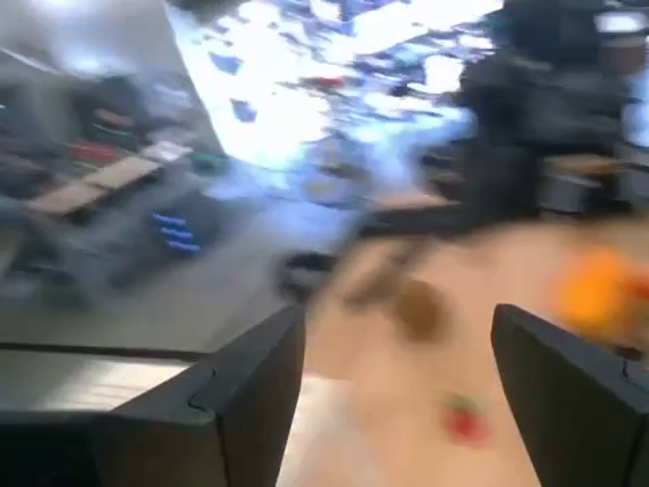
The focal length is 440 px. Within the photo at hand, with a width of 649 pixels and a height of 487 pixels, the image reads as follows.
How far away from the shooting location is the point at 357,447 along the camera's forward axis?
362mm

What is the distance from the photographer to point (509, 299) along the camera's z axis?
457 millimetres

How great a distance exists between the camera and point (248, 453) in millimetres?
68

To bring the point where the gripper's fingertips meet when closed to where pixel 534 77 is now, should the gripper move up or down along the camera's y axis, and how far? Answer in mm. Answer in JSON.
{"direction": "up", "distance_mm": 143}

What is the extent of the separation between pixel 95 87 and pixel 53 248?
1319 mm

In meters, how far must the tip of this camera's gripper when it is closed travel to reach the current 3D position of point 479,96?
0.270

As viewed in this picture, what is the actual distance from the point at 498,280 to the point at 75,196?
358.9cm

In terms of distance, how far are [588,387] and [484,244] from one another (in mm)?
541

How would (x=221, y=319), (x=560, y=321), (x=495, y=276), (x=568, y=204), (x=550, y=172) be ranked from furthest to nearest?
(x=221, y=319) > (x=568, y=204) > (x=495, y=276) > (x=560, y=321) > (x=550, y=172)

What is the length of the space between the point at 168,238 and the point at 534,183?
370.9 centimetres

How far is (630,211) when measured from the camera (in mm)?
514

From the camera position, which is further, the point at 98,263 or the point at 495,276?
the point at 98,263

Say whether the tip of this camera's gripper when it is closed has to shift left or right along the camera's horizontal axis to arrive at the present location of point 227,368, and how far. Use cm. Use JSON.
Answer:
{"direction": "left", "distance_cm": 3.6}

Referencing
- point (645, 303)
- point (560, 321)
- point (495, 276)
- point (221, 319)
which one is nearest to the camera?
point (645, 303)

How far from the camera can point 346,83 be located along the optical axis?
12.608 feet

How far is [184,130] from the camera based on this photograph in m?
3.971

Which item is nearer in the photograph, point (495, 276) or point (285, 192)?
point (495, 276)

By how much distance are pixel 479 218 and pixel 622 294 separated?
16.2 cm

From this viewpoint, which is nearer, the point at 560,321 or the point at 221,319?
the point at 560,321

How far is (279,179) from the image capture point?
4158mm

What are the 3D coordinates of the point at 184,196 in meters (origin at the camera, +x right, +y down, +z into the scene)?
(-1.177, -0.394, 3.848)

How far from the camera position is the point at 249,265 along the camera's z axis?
3216mm

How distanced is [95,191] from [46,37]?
120.8 cm

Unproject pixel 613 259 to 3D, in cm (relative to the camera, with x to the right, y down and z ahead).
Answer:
(27.2, 1.5, 38.7)

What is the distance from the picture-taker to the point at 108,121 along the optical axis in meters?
3.680

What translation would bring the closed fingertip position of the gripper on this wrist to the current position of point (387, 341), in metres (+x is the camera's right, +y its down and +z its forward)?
(0.048, 0.086, 0.362)

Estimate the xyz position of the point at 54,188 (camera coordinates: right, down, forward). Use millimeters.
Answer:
(-1969, -401, 3398)
